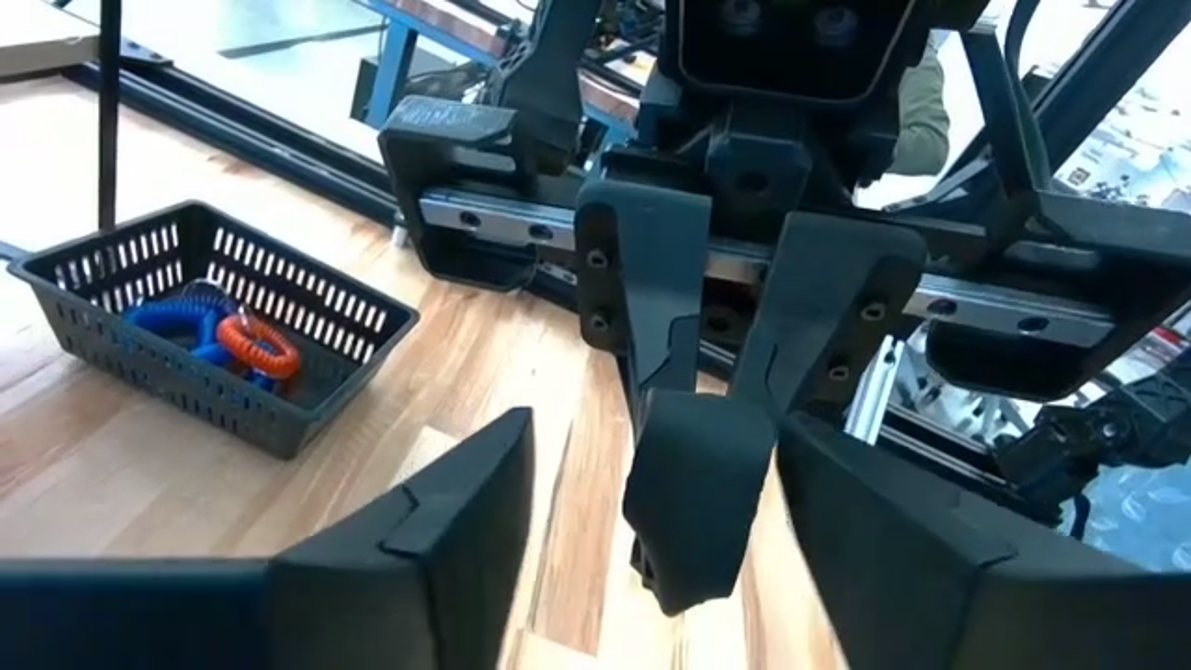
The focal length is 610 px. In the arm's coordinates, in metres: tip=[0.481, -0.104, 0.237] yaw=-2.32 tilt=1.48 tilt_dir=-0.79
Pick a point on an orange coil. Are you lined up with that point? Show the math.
Orange coil: pixel (242, 332)
Going straight down, the gripper lands at: (655, 445)
Gap right in the image ≈ -0.152 m
Gap up in the image ≈ 0.212 m
Image right, in the arm's axes = (cos(yaw), sin(yaw)) = (cos(-2.32), sin(-2.32)) = (-0.681, -0.732)
Image up, in the arm's axes = (-sin(yaw), cos(yaw)) = (0.732, -0.681)
Move = gap right * image right + gap up * image up = -0.152 * (-0.681, -0.732) + 0.212 * (0.732, -0.681) = (0.259, -0.033) m
Target = tip + move = (0.481, -0.104) + (0.259, -0.033) = (0.740, -0.137) m
Distance to move = sqrt(0.259^2 + (-0.033)^2) = 0.261 m
Lined up (within 0.02 m)? 0.261 >= 0.02, so no
